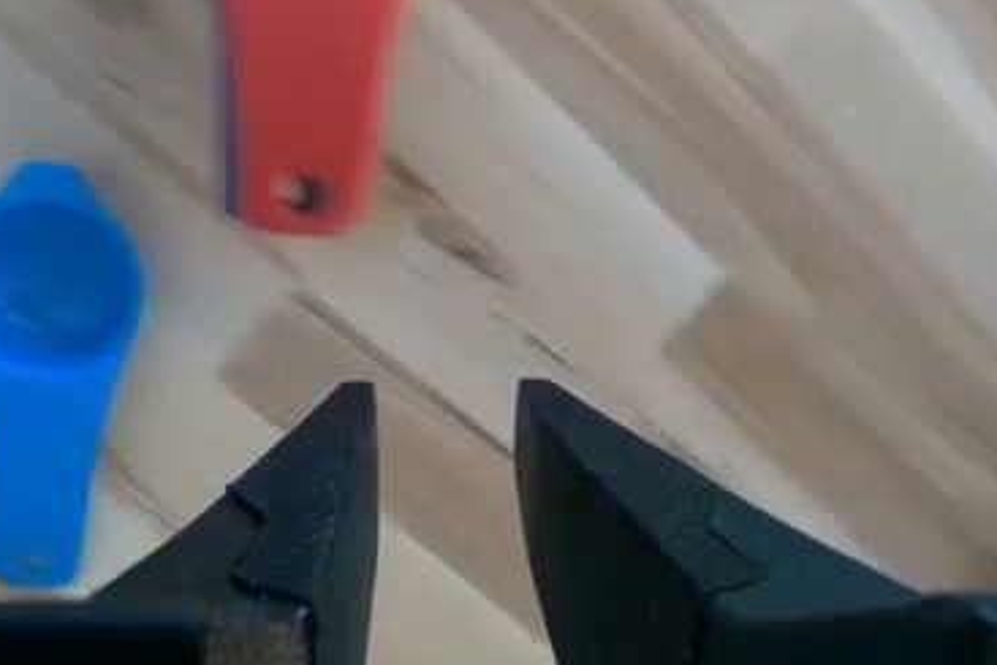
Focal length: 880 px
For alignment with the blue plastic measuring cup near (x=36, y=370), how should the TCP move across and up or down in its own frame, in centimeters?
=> Move 10.4 cm left and 5.8 cm down.
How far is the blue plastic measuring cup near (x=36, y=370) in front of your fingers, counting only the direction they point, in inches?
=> Still 4.8 in.
